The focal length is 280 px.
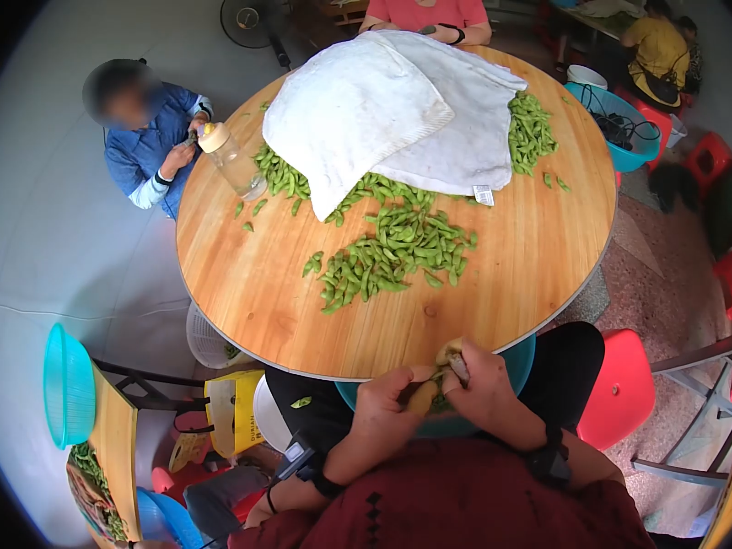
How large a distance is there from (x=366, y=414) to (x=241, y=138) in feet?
2.645

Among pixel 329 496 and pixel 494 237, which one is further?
pixel 494 237

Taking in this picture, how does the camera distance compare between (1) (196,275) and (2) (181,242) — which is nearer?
(1) (196,275)

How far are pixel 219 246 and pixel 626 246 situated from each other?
5.597 ft

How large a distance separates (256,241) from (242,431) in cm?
66.4

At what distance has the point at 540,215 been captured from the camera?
402 mm

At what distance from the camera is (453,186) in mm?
424

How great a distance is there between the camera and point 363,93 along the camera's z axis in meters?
0.376

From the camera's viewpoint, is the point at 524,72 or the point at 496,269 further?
the point at 524,72

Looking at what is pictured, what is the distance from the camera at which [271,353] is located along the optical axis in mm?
418

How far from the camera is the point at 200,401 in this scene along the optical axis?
29.60 inches

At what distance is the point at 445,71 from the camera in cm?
37.2

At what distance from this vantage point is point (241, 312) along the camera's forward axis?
0.465m

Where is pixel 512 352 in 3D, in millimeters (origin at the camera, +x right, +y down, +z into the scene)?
(293, 160, 496)

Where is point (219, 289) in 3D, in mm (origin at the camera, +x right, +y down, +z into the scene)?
(-285, 30, 497)

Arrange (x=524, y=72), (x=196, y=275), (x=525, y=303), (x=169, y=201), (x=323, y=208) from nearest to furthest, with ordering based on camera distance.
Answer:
(x=525, y=303), (x=323, y=208), (x=196, y=275), (x=524, y=72), (x=169, y=201)

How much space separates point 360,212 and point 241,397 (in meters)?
0.701

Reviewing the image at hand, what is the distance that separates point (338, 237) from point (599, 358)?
0.565 metres

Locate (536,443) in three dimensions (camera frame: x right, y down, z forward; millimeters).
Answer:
(184, 189, 227)

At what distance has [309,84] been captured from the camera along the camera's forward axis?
0.406 metres

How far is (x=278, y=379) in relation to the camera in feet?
1.768

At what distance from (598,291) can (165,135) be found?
188.3cm

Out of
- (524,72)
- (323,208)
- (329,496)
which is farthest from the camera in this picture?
(524,72)
